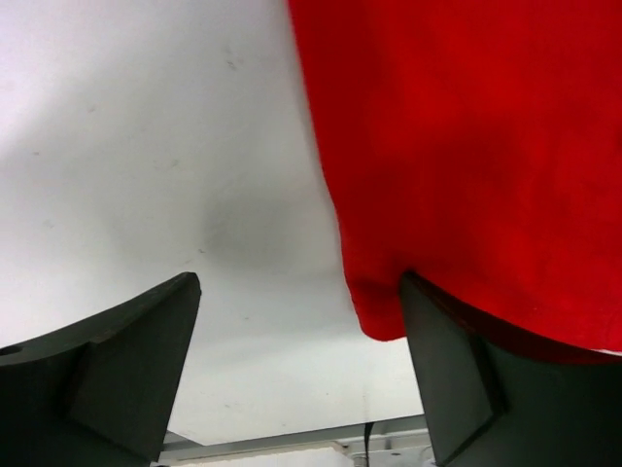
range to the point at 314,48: 9.3 cm.
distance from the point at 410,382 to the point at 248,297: 11.1 cm.
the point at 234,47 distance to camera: 9.8 cm.
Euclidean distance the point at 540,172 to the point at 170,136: 11.4 cm.
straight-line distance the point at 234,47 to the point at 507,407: 10.2 cm.
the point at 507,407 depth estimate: 6.8 cm.
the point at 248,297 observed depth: 17.5 cm.
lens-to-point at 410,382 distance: 21.8 cm.
